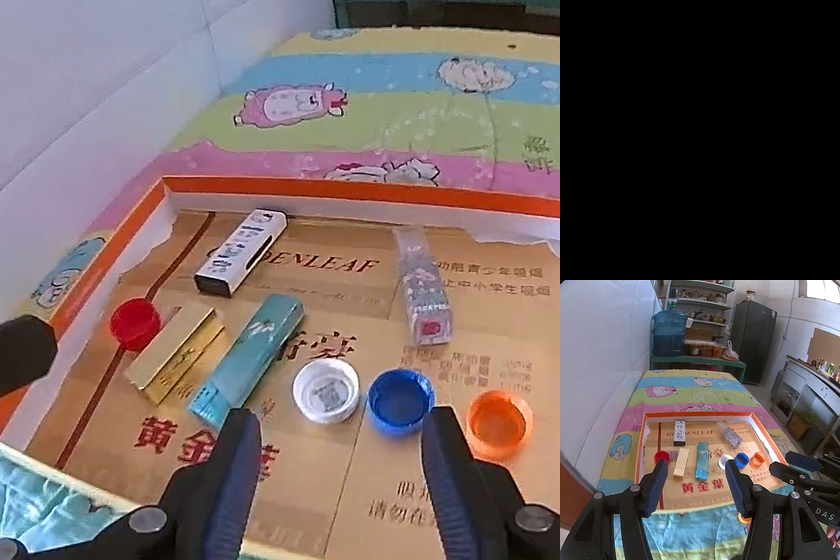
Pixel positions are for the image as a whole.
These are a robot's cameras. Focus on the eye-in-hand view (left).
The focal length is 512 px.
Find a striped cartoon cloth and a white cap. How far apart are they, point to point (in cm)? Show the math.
Striped cartoon cloth: at (475, 108), depth ≈ 45.9 cm
White cap: at (325, 391), depth ≈ 24.2 cm
Gap across the image ≈ 26.1 cm
Depth gap = 45.9 - 24.2 = 21.7 cm
Straight-line distance = sqrt(gap across the image^2 + depth gap^2) = sqrt(26.1^2 + 21.7^2) = 33.9 cm
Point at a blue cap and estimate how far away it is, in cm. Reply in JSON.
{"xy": [401, 399], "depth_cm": 23.4}
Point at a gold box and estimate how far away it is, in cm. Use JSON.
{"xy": [175, 354], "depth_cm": 25.7}
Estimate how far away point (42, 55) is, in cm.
31.4
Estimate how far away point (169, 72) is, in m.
0.476
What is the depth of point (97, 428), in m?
0.247
